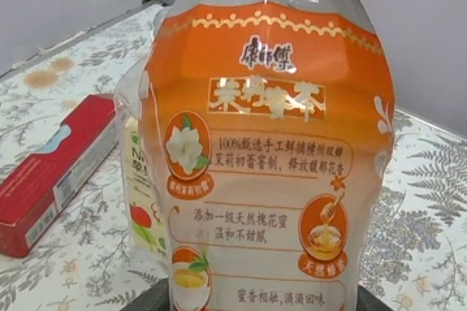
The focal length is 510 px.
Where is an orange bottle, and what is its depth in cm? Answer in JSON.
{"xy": [271, 242], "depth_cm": 10.4}
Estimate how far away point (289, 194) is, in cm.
10.1
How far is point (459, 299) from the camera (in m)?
0.484
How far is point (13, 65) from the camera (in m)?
0.670
